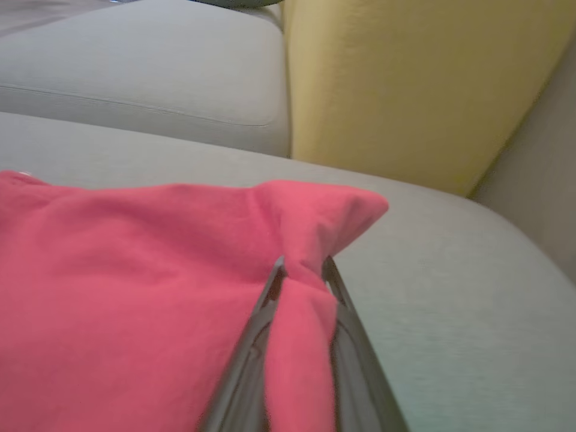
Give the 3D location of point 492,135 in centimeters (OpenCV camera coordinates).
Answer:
(29.7, -11.6, 42.1)

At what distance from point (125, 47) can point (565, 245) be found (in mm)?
739

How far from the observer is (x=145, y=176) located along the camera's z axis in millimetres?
239

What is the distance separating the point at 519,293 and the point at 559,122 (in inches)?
11.66

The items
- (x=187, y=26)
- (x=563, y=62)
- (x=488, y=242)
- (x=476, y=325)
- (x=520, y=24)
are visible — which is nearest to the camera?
(x=476, y=325)

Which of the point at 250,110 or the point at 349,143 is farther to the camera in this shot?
the point at 250,110

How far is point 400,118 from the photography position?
0.40 metres

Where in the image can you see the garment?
(96, 270)

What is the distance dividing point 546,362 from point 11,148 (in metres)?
0.42

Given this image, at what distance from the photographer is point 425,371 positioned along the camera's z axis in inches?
6.03

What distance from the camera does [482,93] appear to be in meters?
0.38

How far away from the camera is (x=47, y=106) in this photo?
1.442ft

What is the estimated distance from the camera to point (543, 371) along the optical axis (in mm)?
171

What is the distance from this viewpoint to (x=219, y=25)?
91.7 cm

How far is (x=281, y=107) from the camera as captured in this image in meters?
0.57

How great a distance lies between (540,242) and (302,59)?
0.50 meters

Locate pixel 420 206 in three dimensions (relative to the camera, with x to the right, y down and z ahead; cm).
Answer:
(14.5, -1.1, 31.8)

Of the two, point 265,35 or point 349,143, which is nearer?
point 349,143
